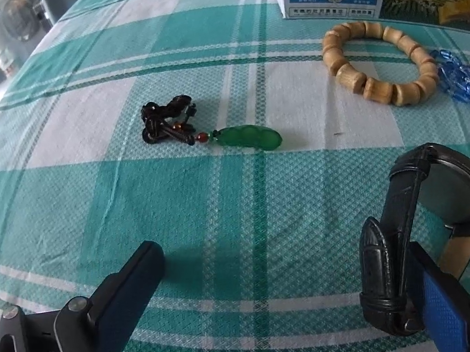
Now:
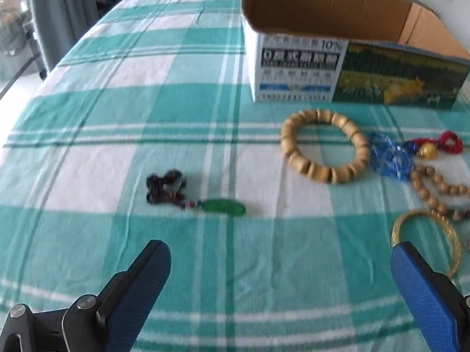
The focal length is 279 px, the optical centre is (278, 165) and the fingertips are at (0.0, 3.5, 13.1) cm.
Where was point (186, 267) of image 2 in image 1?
[195, 228]
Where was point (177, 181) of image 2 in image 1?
[184, 109]
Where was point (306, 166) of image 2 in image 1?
[362, 82]
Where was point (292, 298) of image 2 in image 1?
[356, 270]
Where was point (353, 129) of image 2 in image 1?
[412, 43]
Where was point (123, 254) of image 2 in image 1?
[108, 215]
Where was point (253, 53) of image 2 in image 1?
out of view
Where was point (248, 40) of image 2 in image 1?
out of view
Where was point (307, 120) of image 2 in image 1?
[353, 32]
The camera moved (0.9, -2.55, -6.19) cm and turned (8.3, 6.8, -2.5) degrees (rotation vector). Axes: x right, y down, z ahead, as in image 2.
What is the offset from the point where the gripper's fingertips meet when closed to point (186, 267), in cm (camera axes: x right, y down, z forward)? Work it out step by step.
Same point in image 1: (195, 228)
Lens distortion: too large to triangulate
Estimated depth ≈ 17.0 cm
Right of the camera ≈ -6.1 cm
Down from the camera ≈ 6.8 cm
From the fingertips = (right, down, depth) − fingertips = (-6.1, 6.8, 17.0) − (0.0, 3.5, 13.1) = (-6.1, 3.3, 3.9) cm
Between the fingers? no
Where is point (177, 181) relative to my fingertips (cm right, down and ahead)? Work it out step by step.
Same point in image 1: (184, 109)
Lens distortion: too large to triangulate
Estimated depth ≈ 20.4 cm
Right of the camera ≈ -7.7 cm
Down from the camera ≈ 1.2 cm
From the fingertips = (right, down, depth) − fingertips = (-7.7, 1.2, 20.4) − (0.0, 3.5, 13.1) = (-7.7, -2.3, 7.3) cm
Between the fingers? no
